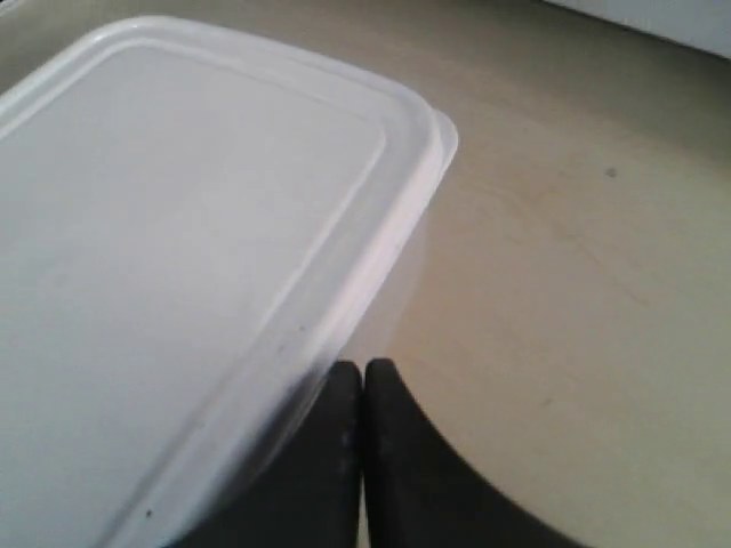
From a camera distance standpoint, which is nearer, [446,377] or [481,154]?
[446,377]

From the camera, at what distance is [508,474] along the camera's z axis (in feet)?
0.512

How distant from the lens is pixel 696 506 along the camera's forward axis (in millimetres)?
147

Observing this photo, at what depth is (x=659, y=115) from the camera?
9.00 inches

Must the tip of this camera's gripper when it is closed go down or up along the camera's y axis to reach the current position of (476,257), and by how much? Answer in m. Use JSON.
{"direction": "up", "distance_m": 0.030}

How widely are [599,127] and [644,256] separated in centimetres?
6.3

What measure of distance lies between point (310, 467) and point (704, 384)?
0.138 metres

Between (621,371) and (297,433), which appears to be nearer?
(297,433)

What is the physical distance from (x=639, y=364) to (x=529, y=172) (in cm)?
8.3

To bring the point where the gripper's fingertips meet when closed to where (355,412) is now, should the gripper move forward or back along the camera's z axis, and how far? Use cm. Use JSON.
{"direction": "back", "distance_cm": 2.7}

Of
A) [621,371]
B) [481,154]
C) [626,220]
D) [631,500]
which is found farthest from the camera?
[481,154]

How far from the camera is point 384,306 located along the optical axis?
19.1 centimetres

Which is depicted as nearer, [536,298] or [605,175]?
[536,298]

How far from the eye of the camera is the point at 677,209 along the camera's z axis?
201mm

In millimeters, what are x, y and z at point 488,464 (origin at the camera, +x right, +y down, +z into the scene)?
(35, 60, 158)

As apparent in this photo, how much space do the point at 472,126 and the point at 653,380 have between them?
12.1 cm

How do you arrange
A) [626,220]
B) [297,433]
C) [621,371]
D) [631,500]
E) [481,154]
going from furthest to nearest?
[481,154]
[626,220]
[621,371]
[631,500]
[297,433]

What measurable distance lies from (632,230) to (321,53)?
165 millimetres

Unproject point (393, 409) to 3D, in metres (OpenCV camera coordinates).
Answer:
(0.005, 0.026, 0.094)

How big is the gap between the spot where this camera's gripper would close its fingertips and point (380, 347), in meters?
0.063

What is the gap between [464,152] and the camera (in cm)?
22.9

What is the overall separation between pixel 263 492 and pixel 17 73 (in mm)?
300

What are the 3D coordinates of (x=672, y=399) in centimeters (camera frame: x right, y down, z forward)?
(8.9, 4.3, 16.4)

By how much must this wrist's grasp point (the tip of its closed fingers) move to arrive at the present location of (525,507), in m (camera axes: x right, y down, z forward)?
(0.044, 0.036, 0.031)

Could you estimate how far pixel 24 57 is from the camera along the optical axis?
0.298 metres

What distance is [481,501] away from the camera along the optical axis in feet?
0.224

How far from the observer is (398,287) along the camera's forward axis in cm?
19.5
